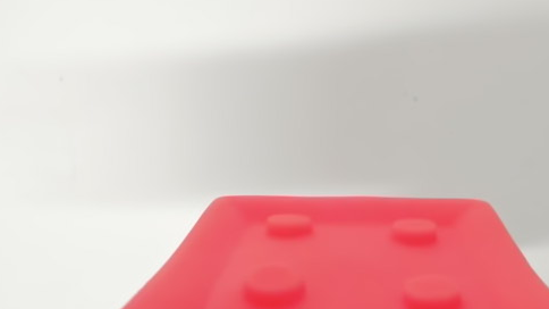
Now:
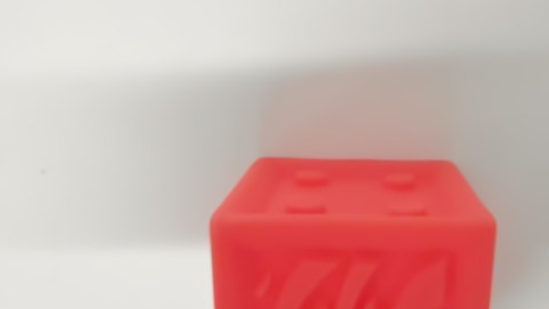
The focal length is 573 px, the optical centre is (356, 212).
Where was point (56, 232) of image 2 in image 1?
[73, 133]
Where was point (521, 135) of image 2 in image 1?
[475, 29]
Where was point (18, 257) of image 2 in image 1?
[41, 157]
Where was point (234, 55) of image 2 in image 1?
out of view
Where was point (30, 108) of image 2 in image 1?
[47, 20]
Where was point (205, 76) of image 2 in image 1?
out of view
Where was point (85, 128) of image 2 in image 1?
[95, 37]
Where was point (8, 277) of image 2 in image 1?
[33, 176]
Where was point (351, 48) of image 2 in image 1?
out of view
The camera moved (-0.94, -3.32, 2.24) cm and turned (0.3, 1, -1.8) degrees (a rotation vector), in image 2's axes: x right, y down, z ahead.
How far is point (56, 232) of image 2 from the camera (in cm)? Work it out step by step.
Match in image 1: (73, 133)
Lens distortion: small
Corrected for the turn = (73, 133) rotated by (-0.3, -1, 1.8) degrees = (63, 126)
Disparity in y = 126 - 232 = -106 px
Pixels from centre = 126 - 212 = -86 px
Depth = (focal length * move down - pixels from centre * move ahead) / disparity = (573 * (-3.32) - (-86) * 2.24) / (-106) = (-1902.36 - (-192.64)) / (-106) = -1709.72 / (-106) = 16.1 cm
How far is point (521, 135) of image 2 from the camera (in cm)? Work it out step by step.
Match in image 1: (475, 29)
Lens distortion: small
Corrected for the turn = (475, 29) rotated by (-0.3, -1, 1.8) degrees = (470, 37)
Disparity in y = 37 - 135 = -98 px
Pixels from centre = 37 - 212 = -175 px
Depth = (focal length * move down - pixels from centre * move ahead) / disparity = (573 * (-3.32) - (-175) * 2.24) / (-98) = (-1902.36 - (-392)) / (-98) = -1510.36 / (-98) = 15.4 cm
